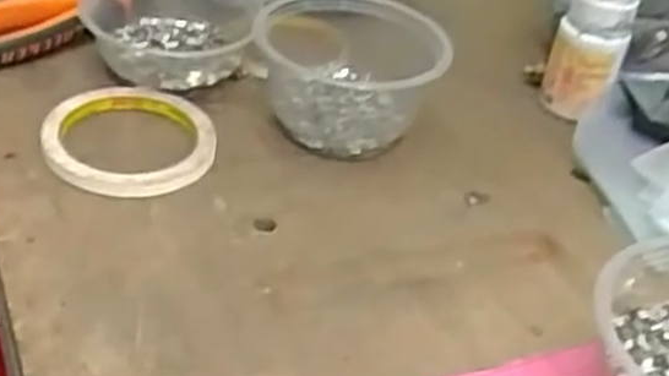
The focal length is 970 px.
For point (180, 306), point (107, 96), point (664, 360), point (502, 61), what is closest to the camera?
point (664, 360)

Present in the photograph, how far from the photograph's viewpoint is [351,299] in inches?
18.65

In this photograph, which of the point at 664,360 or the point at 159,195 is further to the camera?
the point at 159,195

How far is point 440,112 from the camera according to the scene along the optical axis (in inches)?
25.04

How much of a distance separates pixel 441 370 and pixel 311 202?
0.134 m

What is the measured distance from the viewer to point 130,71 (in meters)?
0.594

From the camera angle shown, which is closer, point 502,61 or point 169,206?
point 169,206

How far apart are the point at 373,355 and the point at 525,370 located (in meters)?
0.070

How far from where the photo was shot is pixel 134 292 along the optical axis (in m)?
0.470

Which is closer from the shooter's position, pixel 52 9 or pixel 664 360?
pixel 664 360

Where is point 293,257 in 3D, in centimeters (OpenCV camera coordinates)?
(-2.1, 3.6, 49.6)

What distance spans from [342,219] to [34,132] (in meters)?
0.181

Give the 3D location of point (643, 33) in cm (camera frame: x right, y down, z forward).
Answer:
(20.9, -10.5, 66.6)

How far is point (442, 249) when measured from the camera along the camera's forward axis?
514mm

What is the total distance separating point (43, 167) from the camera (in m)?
0.533

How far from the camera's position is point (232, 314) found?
0.462 metres

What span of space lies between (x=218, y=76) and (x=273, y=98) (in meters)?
0.036

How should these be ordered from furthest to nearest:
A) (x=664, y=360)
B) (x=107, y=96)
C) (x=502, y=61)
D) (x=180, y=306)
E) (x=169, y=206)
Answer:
(x=502, y=61)
(x=107, y=96)
(x=169, y=206)
(x=180, y=306)
(x=664, y=360)

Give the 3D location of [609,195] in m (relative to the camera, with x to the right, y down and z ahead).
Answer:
(0.162, 0.004, 0.577)

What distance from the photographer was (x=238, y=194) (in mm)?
537

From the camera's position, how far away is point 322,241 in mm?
508

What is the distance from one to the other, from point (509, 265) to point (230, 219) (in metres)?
0.151

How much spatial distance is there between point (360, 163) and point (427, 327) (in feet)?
0.430
